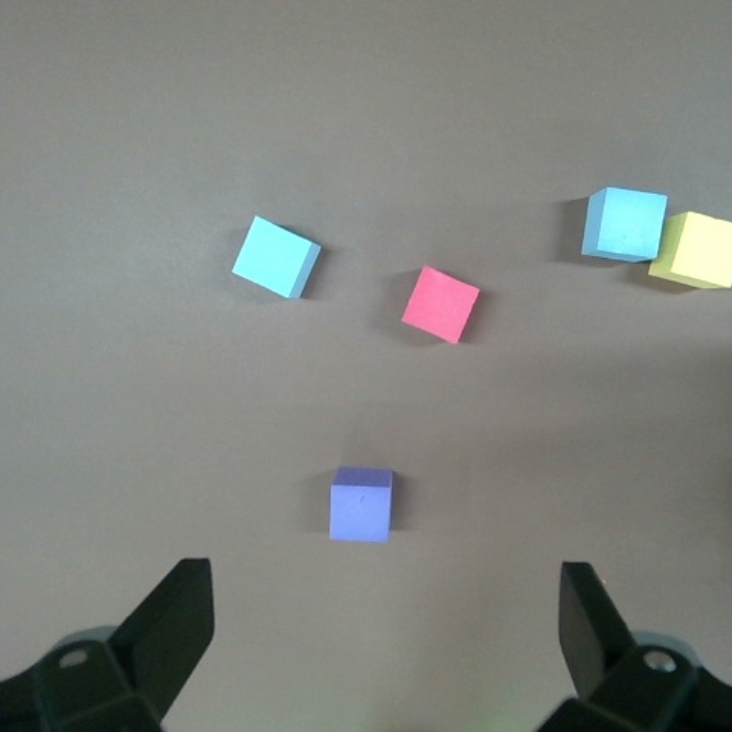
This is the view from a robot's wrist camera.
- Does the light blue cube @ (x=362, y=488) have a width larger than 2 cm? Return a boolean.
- true
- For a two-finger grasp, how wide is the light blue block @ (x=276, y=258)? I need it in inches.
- 2.7 in
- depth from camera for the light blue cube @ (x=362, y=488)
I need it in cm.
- 60.2 cm
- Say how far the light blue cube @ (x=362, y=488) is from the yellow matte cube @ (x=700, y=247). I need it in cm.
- 41.0 cm
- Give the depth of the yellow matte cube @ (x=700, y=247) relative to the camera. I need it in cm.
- 56.9 cm
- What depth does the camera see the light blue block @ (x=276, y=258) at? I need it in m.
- 0.571 m
